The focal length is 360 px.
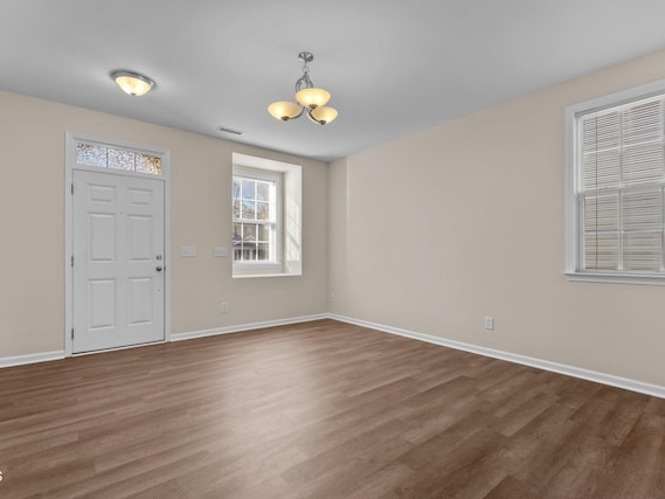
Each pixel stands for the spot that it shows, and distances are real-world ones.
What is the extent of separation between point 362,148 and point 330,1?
3.16 meters

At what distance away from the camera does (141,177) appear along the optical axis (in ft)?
14.3

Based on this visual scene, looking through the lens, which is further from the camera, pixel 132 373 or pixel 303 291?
pixel 303 291

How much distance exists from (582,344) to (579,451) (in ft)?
4.84

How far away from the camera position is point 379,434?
2.18 meters

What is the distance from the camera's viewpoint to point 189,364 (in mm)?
3618

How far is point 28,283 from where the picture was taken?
3.69m

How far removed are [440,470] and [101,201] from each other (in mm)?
4264

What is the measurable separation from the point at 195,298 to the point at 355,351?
2.25 m

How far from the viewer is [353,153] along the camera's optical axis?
564 centimetres

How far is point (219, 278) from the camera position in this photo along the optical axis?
4965 millimetres

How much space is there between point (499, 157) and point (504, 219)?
0.67 m

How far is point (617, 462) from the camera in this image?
1882 millimetres

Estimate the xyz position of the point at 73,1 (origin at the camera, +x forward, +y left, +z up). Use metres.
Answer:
(2.28, 1.64, 1.56)

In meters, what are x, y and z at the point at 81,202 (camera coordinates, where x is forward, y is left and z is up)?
(3.98, 2.77, 0.52)

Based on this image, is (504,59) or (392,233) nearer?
(504,59)

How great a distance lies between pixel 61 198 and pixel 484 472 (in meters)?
4.53

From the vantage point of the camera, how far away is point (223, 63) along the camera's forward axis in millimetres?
3004

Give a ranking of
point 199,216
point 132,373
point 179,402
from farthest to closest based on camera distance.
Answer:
point 199,216
point 132,373
point 179,402

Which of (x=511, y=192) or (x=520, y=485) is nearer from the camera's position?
(x=520, y=485)

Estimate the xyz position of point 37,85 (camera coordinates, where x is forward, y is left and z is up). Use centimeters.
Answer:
(343, 280, 155)

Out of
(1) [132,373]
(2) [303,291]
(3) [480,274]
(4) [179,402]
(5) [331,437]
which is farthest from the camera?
(2) [303,291]

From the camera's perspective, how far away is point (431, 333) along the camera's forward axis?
14.7 feet
